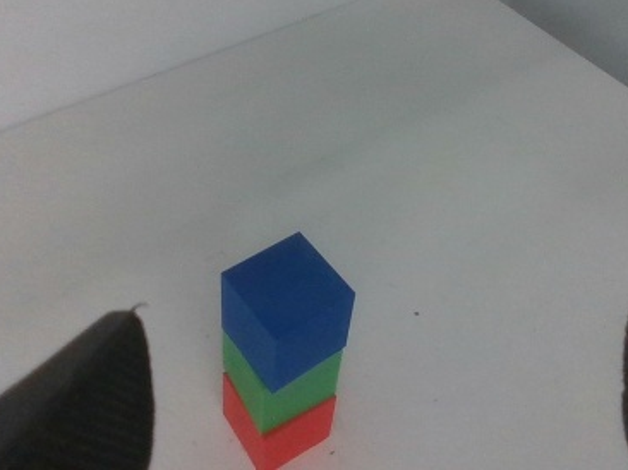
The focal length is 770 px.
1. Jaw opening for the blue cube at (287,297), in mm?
67mm.
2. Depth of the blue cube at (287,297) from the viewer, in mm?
391mm.
